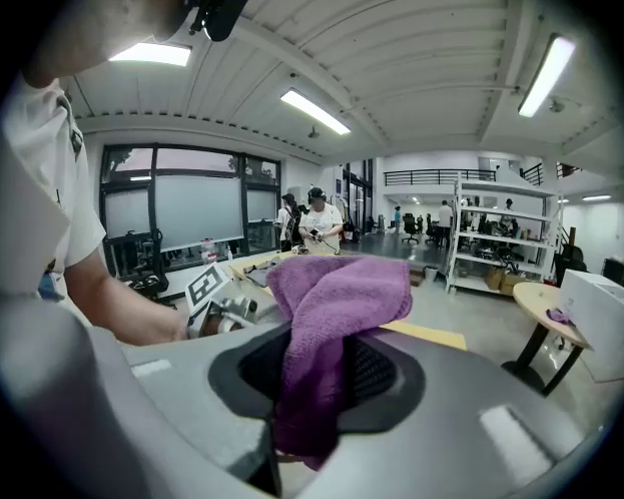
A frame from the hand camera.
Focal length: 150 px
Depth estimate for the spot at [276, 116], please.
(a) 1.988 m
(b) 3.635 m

a

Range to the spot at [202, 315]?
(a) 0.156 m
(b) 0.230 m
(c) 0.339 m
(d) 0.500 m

a

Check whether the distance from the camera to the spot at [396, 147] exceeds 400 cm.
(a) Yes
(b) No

b

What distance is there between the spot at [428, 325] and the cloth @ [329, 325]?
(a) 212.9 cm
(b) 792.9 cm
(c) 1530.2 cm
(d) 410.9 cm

a

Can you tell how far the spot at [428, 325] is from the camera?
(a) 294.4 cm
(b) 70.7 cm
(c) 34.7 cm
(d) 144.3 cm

d

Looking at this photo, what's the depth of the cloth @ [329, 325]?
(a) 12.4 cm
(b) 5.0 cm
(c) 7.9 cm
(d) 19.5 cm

c

